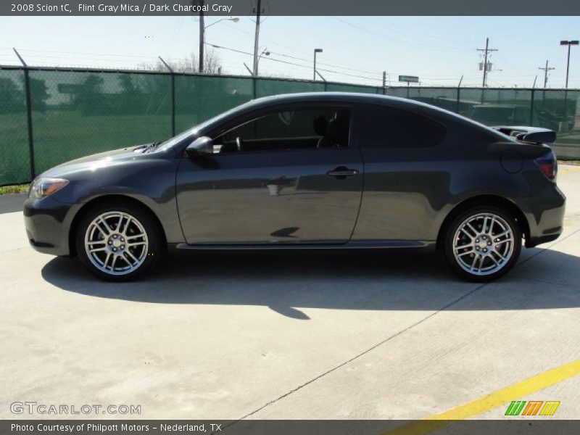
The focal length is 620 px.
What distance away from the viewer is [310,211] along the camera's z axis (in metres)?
5.29

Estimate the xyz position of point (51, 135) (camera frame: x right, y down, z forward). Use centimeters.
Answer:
(-421, -145, 1101)

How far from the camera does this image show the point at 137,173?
5.29m

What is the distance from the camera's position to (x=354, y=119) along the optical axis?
546cm

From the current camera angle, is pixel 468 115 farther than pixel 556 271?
Yes

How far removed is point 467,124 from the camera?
551 centimetres

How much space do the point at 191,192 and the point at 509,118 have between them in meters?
14.8

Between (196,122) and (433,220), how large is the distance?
347 inches

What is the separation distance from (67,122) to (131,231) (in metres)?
6.71

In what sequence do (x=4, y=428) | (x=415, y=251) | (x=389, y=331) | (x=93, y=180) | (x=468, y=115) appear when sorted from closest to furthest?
(x=4, y=428) → (x=389, y=331) → (x=93, y=180) → (x=415, y=251) → (x=468, y=115)

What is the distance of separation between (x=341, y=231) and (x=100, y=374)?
2449 mm

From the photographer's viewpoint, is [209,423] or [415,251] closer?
[209,423]

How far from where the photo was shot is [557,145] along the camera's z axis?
682 inches

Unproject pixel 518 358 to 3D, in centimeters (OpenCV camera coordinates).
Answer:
(143, 88, 389)

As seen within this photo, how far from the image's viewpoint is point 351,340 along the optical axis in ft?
13.7

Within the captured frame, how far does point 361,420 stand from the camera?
316cm

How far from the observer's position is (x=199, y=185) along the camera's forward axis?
17.3ft

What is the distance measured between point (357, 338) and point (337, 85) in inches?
542

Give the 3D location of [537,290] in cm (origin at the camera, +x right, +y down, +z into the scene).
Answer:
(210, 62, 529)

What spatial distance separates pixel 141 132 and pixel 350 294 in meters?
8.37

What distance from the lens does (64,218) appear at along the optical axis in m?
5.33

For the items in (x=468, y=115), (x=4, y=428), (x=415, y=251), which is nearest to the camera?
(x=4, y=428)
